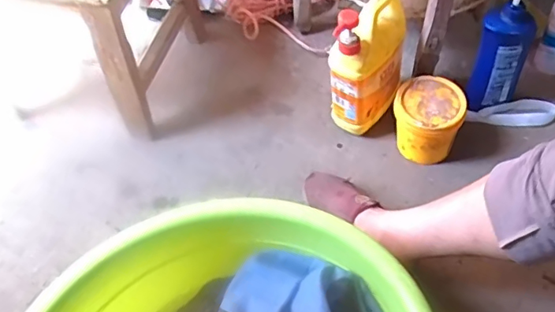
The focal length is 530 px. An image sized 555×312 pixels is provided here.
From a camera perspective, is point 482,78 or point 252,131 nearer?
point 482,78

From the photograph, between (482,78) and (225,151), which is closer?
(482,78)

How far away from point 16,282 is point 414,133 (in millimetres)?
588

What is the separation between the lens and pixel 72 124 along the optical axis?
97.2 cm

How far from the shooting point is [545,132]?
0.87 meters

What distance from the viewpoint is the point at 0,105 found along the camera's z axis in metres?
0.98

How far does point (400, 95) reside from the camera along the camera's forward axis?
32.67 inches

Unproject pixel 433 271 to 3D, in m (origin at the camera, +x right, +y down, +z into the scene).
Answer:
(0.230, 0.170, 0.745)

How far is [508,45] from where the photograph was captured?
30.59 inches

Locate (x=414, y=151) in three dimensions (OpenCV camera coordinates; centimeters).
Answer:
(22.4, -0.7, 83.8)

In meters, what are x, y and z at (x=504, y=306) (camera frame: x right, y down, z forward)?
(0.334, 0.223, 0.726)

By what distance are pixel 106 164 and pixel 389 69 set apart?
0.48 m

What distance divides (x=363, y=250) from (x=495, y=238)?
149mm

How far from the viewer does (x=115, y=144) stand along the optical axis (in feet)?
3.13

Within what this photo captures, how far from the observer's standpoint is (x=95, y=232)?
87.5cm

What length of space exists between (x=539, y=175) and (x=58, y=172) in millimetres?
740

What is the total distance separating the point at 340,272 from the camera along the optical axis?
0.61m

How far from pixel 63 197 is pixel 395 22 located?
574 millimetres

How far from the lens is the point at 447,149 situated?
2.688 feet

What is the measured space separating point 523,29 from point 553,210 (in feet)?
1.31
